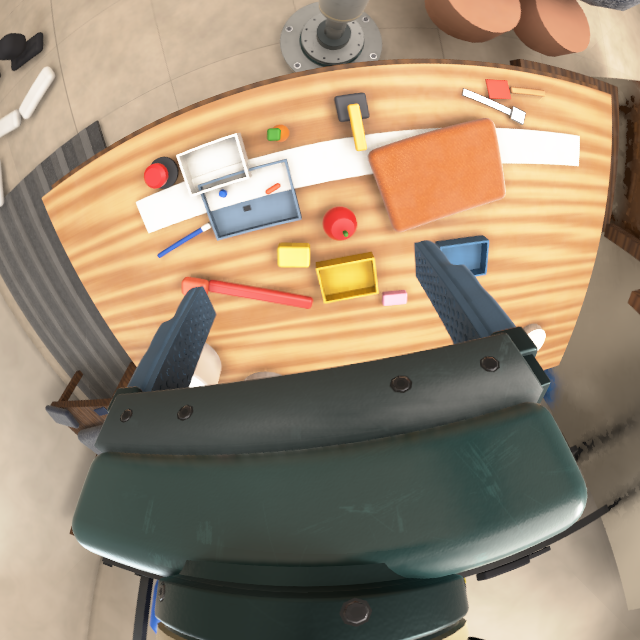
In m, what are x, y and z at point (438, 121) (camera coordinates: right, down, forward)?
(0.203, -0.340, 0.403)

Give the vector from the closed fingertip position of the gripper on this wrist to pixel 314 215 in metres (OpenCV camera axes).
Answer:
(-0.004, -0.166, 0.359)

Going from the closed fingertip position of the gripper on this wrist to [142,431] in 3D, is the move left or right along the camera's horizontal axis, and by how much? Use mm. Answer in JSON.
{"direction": "left", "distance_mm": 38}

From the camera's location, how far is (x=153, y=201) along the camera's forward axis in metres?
0.46

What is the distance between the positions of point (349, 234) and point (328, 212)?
0.169 ft

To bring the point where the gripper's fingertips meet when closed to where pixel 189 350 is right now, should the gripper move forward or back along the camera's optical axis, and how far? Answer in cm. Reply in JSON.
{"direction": "back", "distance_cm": 2.6}

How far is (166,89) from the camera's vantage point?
2.776 ft

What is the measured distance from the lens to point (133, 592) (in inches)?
52.57

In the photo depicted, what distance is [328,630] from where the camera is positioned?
0.071ft

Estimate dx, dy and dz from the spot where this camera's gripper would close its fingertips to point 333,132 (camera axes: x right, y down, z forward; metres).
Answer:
(0.028, -0.286, 0.270)

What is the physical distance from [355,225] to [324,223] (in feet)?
0.17

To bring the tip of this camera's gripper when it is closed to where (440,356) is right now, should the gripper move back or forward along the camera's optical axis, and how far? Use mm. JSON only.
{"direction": "back", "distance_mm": 88}

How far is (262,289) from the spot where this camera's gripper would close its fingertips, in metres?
0.45

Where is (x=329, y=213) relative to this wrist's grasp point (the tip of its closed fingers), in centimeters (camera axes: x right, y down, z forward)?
(2.2, -15.6, 32.4)

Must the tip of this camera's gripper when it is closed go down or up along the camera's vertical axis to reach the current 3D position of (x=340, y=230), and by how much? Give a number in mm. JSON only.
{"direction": "up", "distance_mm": 127}

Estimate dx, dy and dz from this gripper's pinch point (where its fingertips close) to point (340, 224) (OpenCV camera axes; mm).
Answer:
(40, -135, 319)

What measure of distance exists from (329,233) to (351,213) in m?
0.05

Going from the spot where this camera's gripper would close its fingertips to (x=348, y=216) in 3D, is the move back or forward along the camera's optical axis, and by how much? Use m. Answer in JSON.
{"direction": "forward", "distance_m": 0.317}

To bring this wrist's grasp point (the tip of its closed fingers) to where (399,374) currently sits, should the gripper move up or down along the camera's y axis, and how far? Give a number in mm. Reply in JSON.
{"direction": "down", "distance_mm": 33}

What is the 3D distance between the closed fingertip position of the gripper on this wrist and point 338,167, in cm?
38.2
